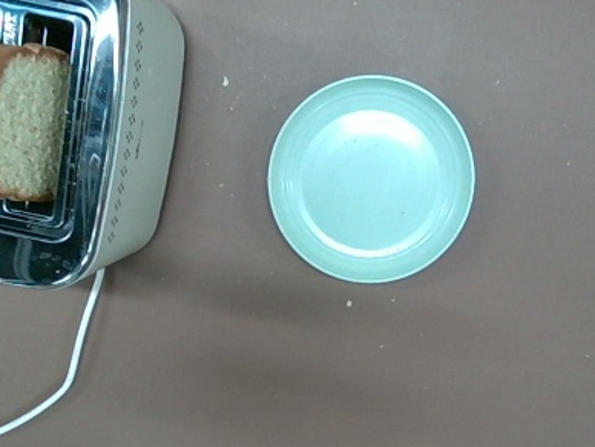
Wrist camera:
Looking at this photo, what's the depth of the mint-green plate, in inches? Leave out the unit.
23.1
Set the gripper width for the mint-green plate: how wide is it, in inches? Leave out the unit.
7.8
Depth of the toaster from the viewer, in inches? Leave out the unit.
17.6
